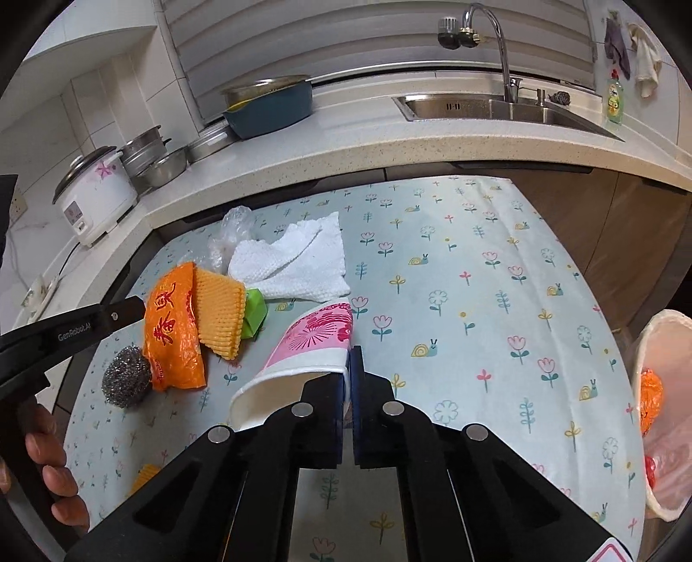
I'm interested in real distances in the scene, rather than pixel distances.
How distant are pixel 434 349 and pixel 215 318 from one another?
0.182 meters

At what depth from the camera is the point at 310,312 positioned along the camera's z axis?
0.172 metres

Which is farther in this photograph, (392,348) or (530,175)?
(530,175)

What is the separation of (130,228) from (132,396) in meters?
0.410

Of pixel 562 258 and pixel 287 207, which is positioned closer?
pixel 562 258

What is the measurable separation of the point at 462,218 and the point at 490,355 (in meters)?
0.176

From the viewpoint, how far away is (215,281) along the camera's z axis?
0.233 meters

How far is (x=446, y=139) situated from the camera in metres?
0.325

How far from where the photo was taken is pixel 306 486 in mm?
139

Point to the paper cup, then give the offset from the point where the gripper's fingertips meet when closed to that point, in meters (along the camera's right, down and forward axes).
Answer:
(303, 346), offset (-0.023, -0.010, -0.002)

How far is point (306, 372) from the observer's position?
0.108 meters

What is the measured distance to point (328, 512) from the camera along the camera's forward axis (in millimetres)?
124

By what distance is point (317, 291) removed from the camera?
0.247 meters

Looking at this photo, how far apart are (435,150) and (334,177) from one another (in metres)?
0.162

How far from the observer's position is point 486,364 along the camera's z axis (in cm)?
16.8

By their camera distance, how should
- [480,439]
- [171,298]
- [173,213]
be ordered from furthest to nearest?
[173,213] > [171,298] > [480,439]

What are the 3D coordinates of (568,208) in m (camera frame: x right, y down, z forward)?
(0.436, -0.164, 0.377)

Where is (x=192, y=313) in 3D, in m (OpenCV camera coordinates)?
(-0.144, 0.020, 0.220)
